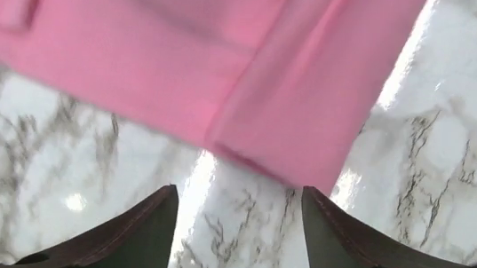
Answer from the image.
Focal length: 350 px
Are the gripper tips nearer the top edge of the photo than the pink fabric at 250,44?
No.
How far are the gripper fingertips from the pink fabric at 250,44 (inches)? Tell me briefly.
From the fingertips, the distance to the pink fabric at 250,44 comes to 4.6 in.
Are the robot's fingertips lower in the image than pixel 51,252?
No.
